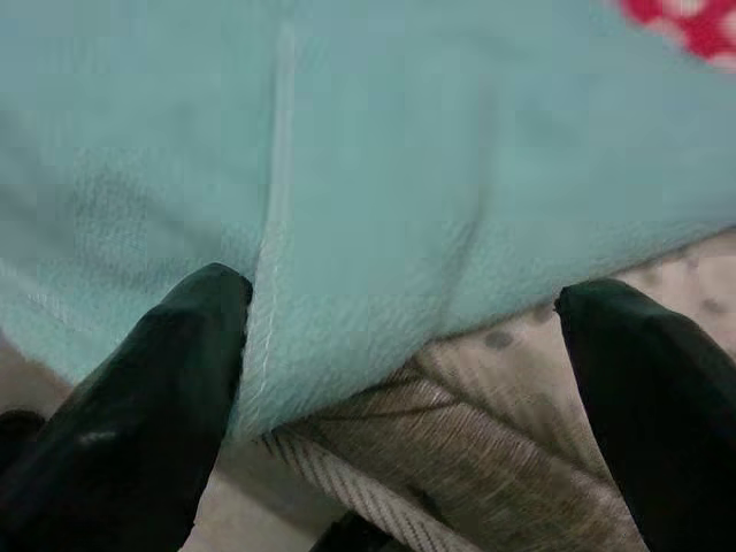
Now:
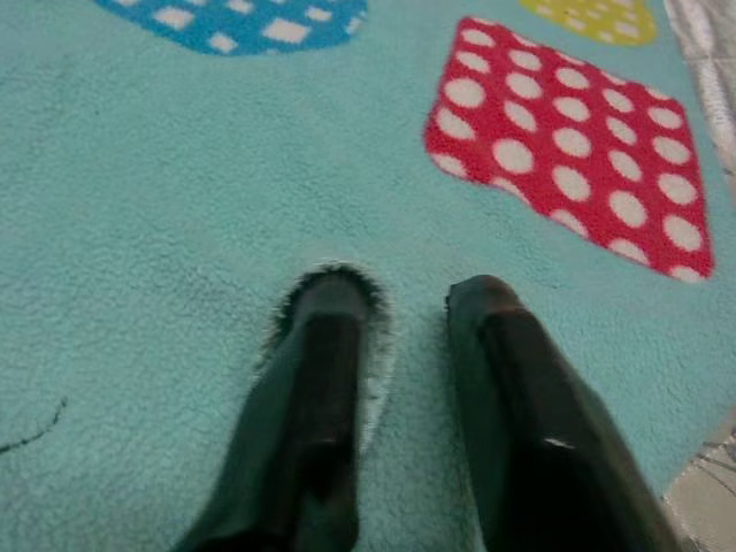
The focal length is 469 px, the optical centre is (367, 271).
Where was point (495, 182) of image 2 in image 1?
out of view
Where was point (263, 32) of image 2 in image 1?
out of view
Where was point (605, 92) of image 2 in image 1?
out of view
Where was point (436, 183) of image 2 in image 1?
out of view
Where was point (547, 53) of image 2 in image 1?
out of view
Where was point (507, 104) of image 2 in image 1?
out of view
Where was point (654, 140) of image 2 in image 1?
out of view
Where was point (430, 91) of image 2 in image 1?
out of view
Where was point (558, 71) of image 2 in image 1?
out of view
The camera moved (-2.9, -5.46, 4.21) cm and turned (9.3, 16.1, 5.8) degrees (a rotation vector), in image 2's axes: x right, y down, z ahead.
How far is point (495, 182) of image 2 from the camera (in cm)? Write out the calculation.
Match in image 1: out of view, so can't triangulate
Depth by eye ≈ 15.9 cm
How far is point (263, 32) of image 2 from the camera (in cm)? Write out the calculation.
Match in image 1: out of view, so can't triangulate
Depth by eye ≈ 17.1 cm
